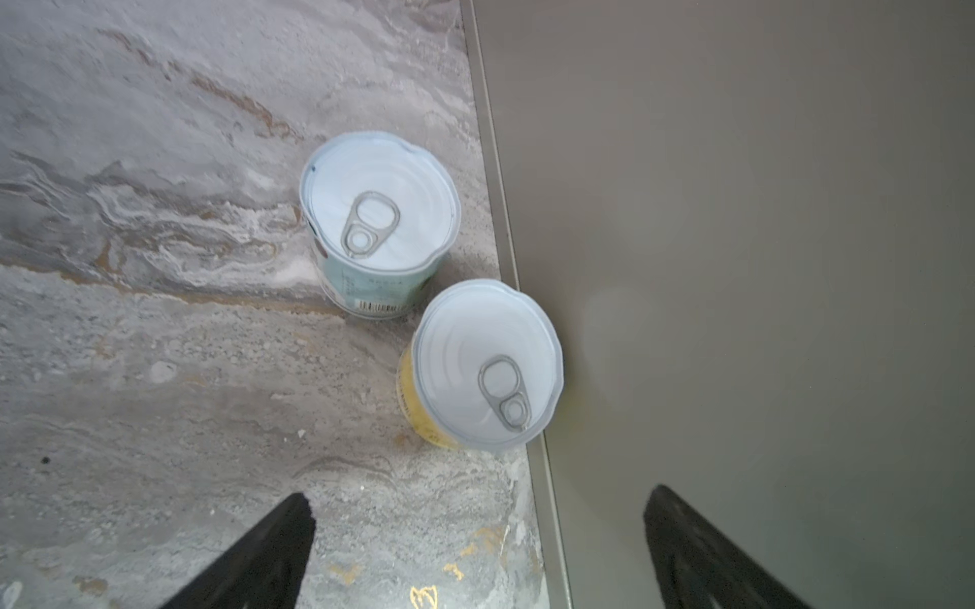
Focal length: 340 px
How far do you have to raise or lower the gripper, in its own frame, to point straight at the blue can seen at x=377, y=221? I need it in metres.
up: 0.052m

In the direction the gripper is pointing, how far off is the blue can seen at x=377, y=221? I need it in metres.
0.103m

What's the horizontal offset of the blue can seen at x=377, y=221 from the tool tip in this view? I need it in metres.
left: 0.046m

